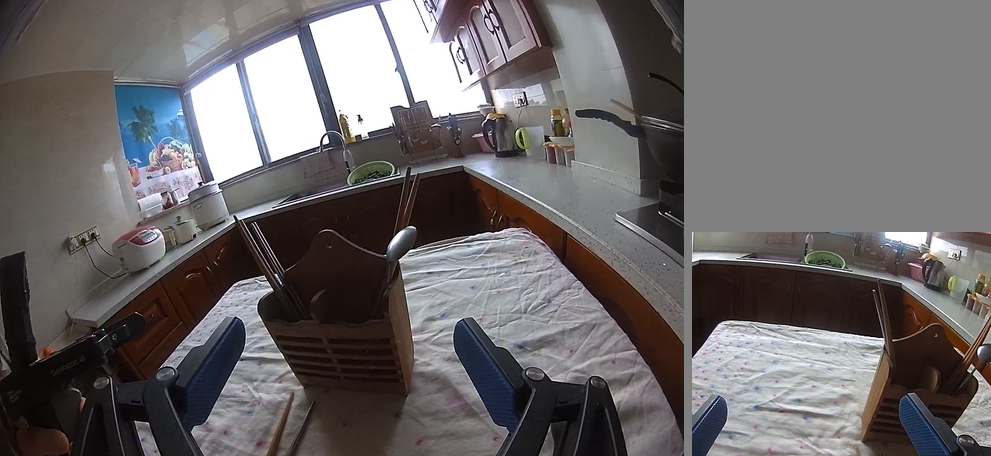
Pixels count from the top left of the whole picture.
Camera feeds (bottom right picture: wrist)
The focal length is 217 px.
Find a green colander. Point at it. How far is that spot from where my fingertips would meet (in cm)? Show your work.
Where the fingertips would meet: at (810, 390), depth: about 13.1 cm
Green colander: at (824, 259), depth: about 163.9 cm
Forward = object depth - fingertip depth = 163.9 - 13.1 = 150.8 cm
Right of the fingertips: about 10.7 cm
Down from the fingertips: about -62.3 cm
Straight-line distance = sqrt(forward^2 + right^2 + down^2) = sqrt(150.8^2 + 10.7^2 + (-62.3)^2) = 163.5 cm
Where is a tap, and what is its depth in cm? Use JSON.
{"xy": [809, 238], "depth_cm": 162.7}
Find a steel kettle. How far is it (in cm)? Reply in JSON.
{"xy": [935, 274], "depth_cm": 134.8}
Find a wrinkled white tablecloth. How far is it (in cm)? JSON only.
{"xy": [766, 384], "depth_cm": 38.8}
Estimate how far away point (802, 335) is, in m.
0.575
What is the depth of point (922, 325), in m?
1.038
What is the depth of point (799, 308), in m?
1.451
